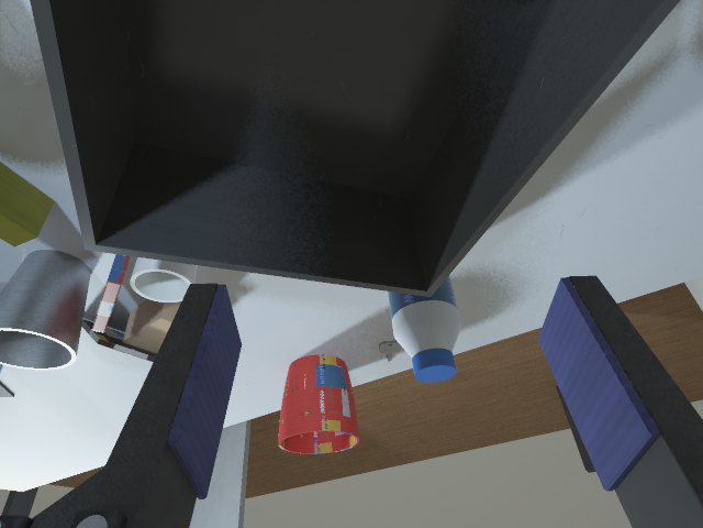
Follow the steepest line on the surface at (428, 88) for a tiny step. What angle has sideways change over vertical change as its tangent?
about 90 degrees

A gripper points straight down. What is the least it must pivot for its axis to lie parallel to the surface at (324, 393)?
about 6 degrees

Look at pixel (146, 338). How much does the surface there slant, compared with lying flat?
about 0 degrees

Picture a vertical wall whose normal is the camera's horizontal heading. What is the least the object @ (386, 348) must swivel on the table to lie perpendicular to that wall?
about 1 degree

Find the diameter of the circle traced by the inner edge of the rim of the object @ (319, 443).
about 3.4 inches

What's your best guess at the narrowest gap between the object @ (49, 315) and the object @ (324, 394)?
about 8.9 inches

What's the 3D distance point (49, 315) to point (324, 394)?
about 11.0 inches

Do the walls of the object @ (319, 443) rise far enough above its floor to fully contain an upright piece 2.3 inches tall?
yep

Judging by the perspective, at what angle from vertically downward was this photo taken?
about 53 degrees

